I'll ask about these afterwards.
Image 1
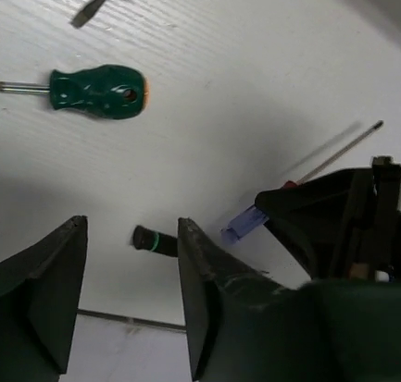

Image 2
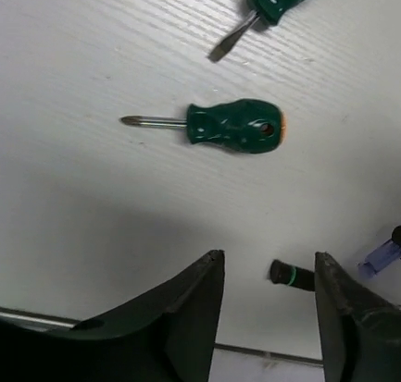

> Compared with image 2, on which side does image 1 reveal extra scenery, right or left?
right
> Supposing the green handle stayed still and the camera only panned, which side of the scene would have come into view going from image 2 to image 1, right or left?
right
